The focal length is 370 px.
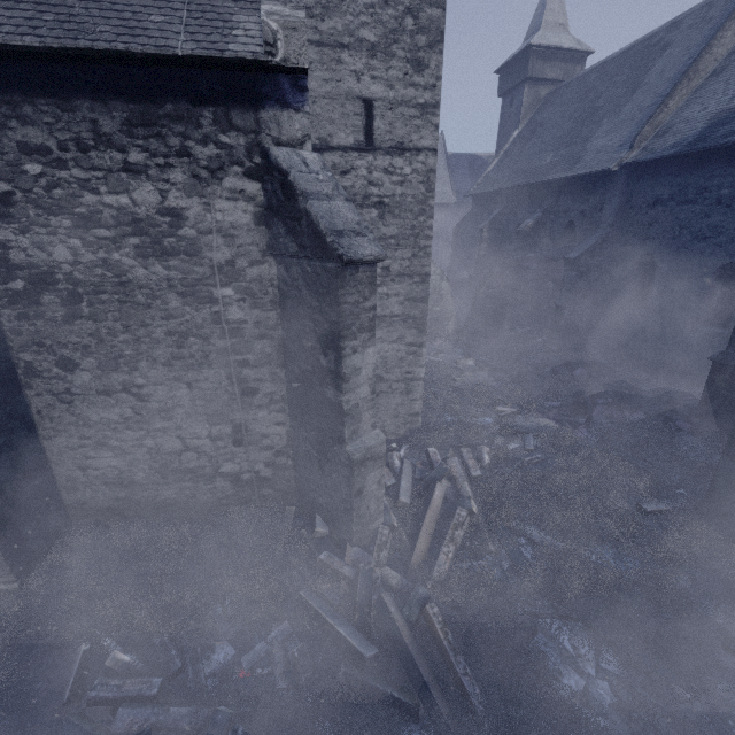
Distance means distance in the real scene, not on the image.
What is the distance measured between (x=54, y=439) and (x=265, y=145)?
5.41 meters

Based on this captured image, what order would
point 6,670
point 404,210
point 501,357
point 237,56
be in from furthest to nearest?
point 501,357 > point 404,210 > point 6,670 > point 237,56

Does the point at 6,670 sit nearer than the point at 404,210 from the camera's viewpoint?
Yes

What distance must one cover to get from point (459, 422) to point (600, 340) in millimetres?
10064

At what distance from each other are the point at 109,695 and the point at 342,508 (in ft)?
10.6

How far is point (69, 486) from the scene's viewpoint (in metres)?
6.01

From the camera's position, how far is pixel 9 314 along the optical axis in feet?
16.4

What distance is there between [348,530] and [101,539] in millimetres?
4056

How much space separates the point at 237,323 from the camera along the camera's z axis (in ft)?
18.0

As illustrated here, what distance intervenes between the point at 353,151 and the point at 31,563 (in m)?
8.56

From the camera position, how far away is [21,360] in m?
5.22

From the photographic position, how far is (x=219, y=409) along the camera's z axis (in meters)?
5.94

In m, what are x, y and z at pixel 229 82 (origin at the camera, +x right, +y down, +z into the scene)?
(-1.68, -3.47, 4.47)

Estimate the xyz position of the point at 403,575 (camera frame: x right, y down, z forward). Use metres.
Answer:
(0.55, 3.15, 5.55)

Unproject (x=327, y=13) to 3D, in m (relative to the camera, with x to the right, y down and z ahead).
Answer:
(-0.67, -6.01, 6.23)

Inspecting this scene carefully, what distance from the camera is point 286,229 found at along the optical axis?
4.71m

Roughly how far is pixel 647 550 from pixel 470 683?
386 cm

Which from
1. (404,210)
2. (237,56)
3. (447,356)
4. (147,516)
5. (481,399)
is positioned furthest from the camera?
(447,356)

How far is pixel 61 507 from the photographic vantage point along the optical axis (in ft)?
19.9

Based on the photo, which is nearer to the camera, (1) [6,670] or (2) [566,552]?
(1) [6,670]

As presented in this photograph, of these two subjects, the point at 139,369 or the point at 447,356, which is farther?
the point at 447,356

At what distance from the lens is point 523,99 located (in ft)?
77.9

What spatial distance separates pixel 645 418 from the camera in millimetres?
9727
